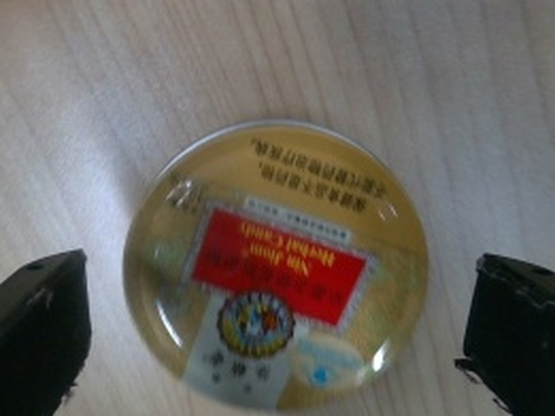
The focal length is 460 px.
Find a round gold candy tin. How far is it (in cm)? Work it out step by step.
Position in the image: (273, 264)
Opposite edges: (124, 265), (426, 265)
Size in pixels = 426 − 124 = 302 px
True size ≈ 8.1 cm
Distance from the camera = focal length × true size / size in pixels = 460 × 8.1 / 302 = 12.3 cm
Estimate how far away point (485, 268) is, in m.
0.089
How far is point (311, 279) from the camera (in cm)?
12.2
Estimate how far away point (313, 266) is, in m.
0.121
